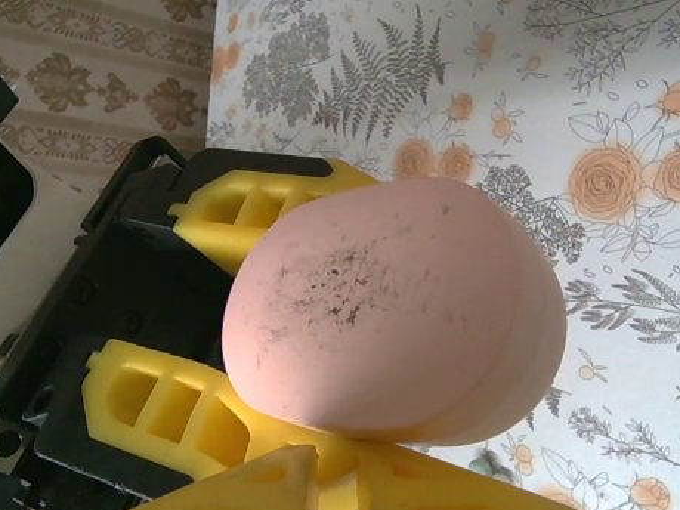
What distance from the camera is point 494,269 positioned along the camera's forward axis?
0.254 feet

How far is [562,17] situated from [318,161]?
27.1cm

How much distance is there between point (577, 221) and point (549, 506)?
0.284 m

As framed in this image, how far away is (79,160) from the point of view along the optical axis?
68.7 cm

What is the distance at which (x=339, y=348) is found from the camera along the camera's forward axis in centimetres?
8.5

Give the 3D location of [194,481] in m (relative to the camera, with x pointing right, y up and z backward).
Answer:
(-0.025, -0.039, -0.099)

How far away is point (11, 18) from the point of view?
0.625m

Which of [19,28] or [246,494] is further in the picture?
[19,28]

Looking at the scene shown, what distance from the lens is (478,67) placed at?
1.258 ft

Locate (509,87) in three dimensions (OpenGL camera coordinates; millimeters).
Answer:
(107, 106, -364)

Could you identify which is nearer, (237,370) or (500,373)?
(500,373)

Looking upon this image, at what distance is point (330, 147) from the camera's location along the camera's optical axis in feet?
1.665

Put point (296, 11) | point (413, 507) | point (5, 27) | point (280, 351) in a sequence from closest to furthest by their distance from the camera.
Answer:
point (413, 507) → point (280, 351) → point (296, 11) → point (5, 27)

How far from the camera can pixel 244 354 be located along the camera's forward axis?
0.318ft

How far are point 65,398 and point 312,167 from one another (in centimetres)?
7.1

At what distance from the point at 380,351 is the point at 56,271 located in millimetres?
103

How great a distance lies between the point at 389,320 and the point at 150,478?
54mm

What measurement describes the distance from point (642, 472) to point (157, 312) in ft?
0.873

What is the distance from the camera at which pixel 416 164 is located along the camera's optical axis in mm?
425

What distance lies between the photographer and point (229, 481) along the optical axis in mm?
77

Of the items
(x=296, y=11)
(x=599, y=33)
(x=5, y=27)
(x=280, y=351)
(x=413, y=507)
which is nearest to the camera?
(x=413, y=507)

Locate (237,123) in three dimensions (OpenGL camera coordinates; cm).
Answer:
(-11.5, 14.7, -64.2)

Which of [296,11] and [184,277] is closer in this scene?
[184,277]
